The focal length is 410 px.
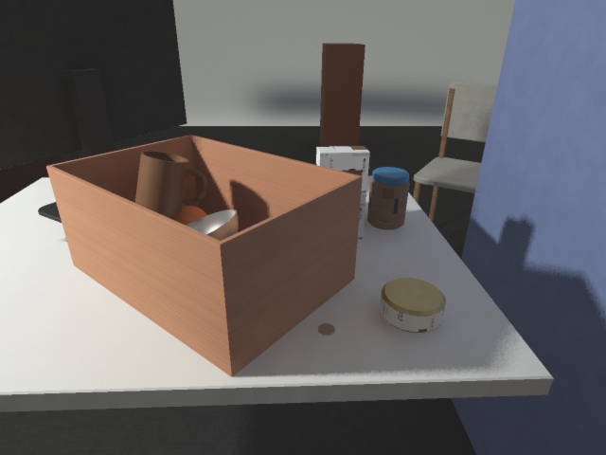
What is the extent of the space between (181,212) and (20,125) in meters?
0.33

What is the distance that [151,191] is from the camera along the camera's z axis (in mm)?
631

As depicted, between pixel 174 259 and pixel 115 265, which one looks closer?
pixel 174 259

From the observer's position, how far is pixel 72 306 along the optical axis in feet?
1.87

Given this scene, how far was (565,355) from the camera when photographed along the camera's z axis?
0.78 m

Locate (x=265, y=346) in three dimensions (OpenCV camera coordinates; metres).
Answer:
(-0.046, 0.145, 0.495)

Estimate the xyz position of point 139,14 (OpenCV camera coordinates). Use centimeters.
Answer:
(-34.8, -45.3, 86.5)

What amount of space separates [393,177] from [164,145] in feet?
1.39

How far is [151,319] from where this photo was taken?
54.3cm

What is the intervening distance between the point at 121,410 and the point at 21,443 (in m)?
0.27

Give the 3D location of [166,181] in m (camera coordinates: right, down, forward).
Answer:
(-0.212, -0.071, 0.629)

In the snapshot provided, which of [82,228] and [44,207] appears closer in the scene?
[82,228]

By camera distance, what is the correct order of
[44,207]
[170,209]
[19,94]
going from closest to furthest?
[170,209] → [19,94] → [44,207]

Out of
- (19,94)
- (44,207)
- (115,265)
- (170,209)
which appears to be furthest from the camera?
(44,207)

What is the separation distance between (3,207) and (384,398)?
0.89 metres

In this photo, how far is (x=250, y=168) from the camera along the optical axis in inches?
27.47

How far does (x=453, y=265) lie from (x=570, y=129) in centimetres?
36.2

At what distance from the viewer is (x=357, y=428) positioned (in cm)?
122.5

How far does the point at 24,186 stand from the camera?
6.084ft

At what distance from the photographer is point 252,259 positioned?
0.43 metres

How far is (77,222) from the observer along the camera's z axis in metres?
0.59

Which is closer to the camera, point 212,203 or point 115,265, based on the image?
point 115,265

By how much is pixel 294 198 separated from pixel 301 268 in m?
0.18
